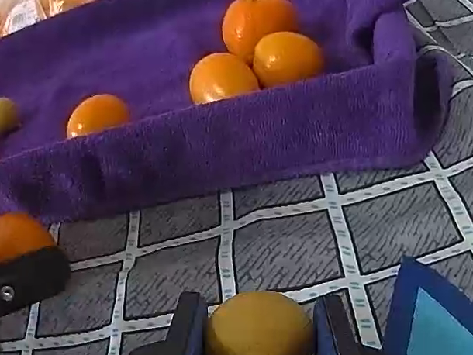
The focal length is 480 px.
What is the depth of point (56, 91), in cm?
31.1
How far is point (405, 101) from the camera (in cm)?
17.3
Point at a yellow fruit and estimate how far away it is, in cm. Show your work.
Location: (283, 59)
Edges: (253, 64), (320, 49)
Size in pixels = sqrt((320 - 253)^2 + (64 - 49)^2) = 69 px
Physical size ≈ 3.2 cm
Depth = focal length * physical size / size in pixels = 480 * 3.2 / 69 = 22.3 cm
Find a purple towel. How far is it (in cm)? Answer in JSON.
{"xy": [378, 101], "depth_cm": 17.4}
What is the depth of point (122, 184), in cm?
19.7
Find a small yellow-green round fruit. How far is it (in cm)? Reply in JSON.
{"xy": [257, 339], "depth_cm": 10.2}
